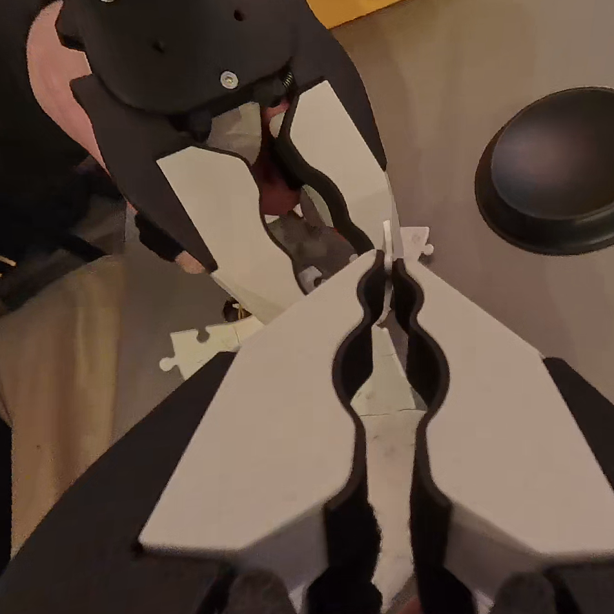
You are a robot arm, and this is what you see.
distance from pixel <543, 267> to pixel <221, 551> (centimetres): 19.4
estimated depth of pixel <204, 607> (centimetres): 6.1
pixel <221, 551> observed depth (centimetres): 6.6
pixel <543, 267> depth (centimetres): 21.5
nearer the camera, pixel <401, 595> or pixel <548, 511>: pixel <548, 511>
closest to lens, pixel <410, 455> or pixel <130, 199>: pixel <130, 199>
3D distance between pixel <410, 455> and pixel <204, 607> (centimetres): 16.6
